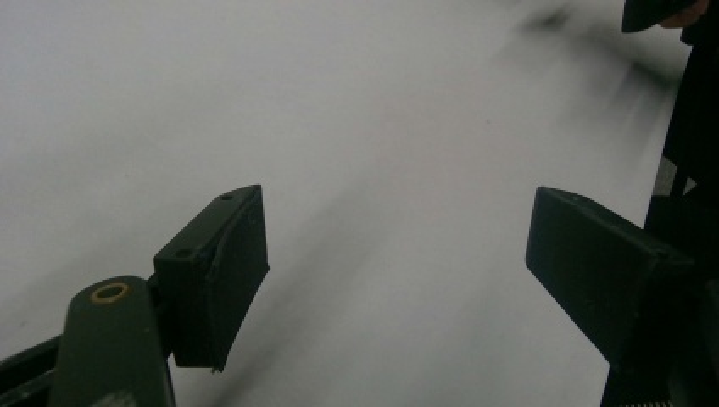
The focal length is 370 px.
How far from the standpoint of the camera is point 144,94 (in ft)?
0.537

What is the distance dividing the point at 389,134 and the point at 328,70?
5.1 centimetres

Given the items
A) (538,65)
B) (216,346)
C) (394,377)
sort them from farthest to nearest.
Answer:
(538,65), (394,377), (216,346)

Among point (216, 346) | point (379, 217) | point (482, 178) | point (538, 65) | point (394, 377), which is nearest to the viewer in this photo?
point (216, 346)

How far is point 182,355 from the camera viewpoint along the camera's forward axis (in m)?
0.070

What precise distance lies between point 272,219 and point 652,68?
14.09 inches

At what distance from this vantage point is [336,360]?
0.446 feet

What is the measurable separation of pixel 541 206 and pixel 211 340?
0.274ft

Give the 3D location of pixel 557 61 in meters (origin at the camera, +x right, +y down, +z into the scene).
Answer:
(0.153, -0.110, 0.284)

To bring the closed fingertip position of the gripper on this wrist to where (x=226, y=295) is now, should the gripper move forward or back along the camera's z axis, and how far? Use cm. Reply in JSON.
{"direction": "back", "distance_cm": 3.7}

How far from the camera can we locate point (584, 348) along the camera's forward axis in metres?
0.170

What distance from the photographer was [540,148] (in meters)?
0.228

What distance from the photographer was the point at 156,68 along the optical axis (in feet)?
0.564

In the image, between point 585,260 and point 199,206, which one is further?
point 199,206

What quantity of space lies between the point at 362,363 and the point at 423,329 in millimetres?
30

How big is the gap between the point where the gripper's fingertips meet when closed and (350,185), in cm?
6.5

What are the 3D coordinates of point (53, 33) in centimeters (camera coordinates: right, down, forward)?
(-13.8, -7.7, 16.5)

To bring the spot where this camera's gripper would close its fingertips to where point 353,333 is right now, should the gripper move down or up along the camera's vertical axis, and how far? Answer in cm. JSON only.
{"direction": "down", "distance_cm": 4.8}

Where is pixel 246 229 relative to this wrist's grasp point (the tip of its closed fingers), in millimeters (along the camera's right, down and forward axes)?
(-36, 4, -25)

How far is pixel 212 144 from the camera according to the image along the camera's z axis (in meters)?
0.162

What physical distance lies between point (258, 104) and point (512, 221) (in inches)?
5.64

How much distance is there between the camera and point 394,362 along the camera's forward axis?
14.2 cm

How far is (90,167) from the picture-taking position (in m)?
0.142

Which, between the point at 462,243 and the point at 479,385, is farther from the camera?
the point at 462,243

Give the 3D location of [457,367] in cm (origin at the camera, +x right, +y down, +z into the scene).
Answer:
(3.9, 6.6, 14.8)

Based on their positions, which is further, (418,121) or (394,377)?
(418,121)

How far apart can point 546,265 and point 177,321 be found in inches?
3.39
